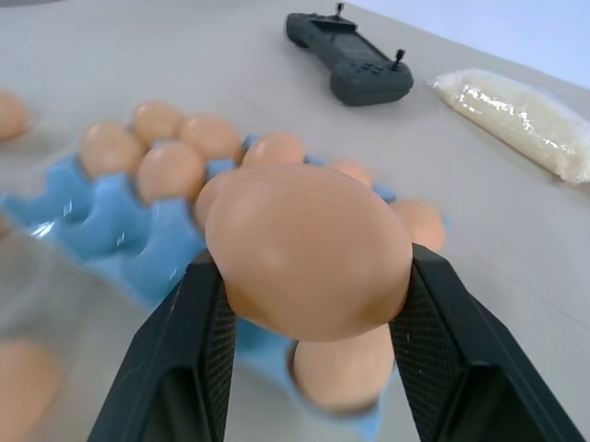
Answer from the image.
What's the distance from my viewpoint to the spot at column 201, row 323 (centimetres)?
Roughly 6.4 centimetres
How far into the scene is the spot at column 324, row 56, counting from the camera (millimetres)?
Roughly 449 millimetres
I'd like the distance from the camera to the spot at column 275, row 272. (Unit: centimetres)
Roughly 7.2 centimetres
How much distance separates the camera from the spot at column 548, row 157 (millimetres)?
Roughly 340 millimetres
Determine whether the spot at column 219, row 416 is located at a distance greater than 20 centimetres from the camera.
No
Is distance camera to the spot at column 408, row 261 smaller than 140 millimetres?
Yes
